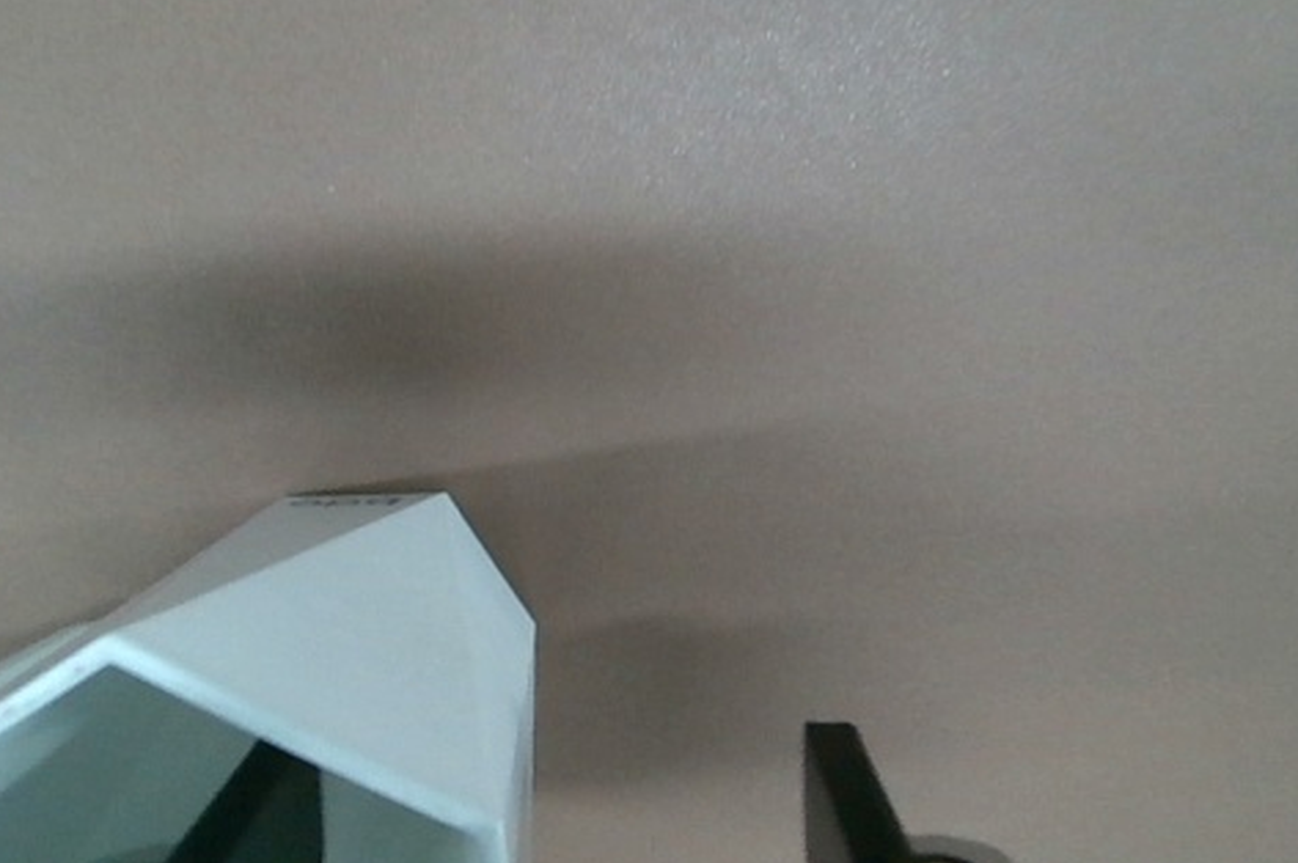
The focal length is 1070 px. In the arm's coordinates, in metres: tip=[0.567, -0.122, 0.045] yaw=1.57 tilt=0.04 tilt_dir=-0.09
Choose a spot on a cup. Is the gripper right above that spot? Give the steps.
Cup: at (364, 652)
Going straight down, the gripper lands at: (575, 643)
Offset right in the image ≈ -0.023 m
Offset up in the image ≈ 0.030 m
Image right, in the arm's axes = (cos(yaw), sin(yaw)) = (cos(1.57), sin(1.57)) = (0.001, 1.000)
Image up, in the arm's axes = (-sin(yaw), cos(yaw)) = (-1.000, 0.001)
Move = offset right × image right + offset up × image up = -0.023 × (0.001, 1.000) + 0.030 × (-1.000, 0.001) = (-0.030, -0.023) m
Goal = tip + move = (0.567, -0.122) + (-0.030, -0.023) = (0.537, -0.145) m
Length of the move = √((-0.030)² + (-0.023)²) = 0.038 m
Lined up (within 0.02 m)? 0.038 ≥ 0.02, so no
